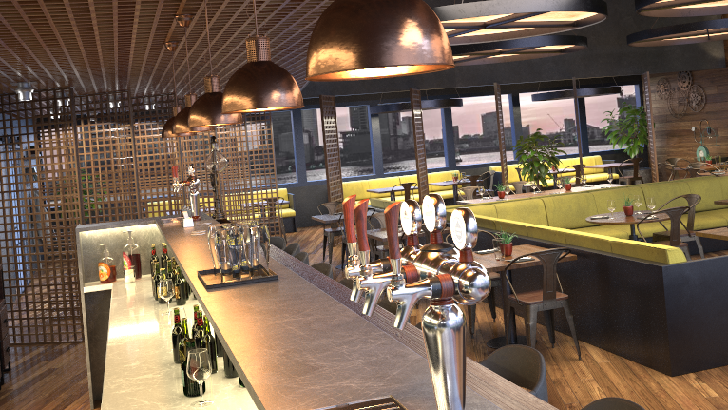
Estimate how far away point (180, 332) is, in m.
4.16
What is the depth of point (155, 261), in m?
6.64
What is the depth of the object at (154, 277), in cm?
582.0
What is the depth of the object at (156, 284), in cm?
567.9
